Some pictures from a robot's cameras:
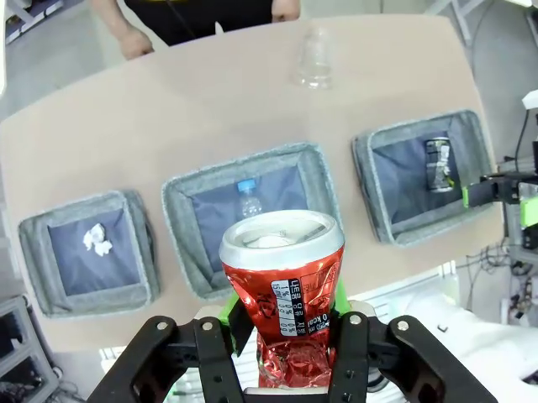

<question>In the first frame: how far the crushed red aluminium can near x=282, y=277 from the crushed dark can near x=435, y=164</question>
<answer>~22.9 inches</answer>
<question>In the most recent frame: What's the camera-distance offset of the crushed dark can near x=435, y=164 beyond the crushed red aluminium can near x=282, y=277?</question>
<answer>About 18.3 inches.</answer>
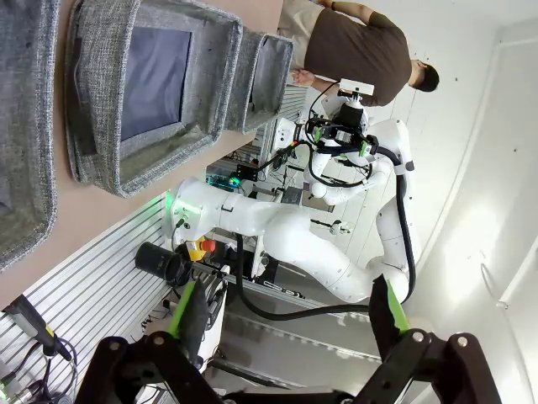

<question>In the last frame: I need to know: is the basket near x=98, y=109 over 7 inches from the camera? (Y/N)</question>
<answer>Y</answer>
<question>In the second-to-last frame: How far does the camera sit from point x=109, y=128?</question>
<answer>I'd estimate 21.9 inches.</answer>
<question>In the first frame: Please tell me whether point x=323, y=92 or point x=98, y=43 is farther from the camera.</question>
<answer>Point x=98, y=43, by depth.</answer>
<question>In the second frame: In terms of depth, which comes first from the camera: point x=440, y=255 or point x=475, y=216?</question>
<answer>I'd say point x=475, y=216.</answer>
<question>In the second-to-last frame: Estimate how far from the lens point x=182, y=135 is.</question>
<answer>I'd say 22.4 inches.</answer>
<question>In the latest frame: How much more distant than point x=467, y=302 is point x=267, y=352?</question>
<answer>It's 31.7 inches deeper.</answer>
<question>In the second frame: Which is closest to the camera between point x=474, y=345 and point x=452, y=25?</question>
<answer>Pretty sure it's point x=474, y=345.</answer>
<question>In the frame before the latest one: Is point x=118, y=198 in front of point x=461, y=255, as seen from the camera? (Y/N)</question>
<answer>Y</answer>
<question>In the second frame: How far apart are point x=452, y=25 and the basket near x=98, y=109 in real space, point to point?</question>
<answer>The distance is about 148.3 inches.</answer>
